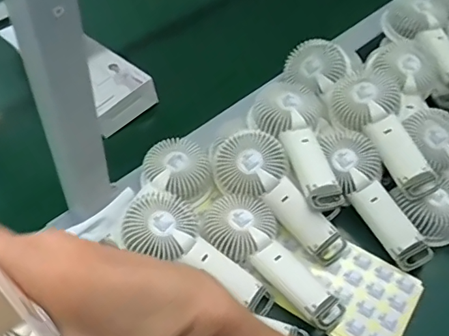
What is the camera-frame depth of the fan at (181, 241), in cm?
53.7
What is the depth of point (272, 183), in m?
0.550
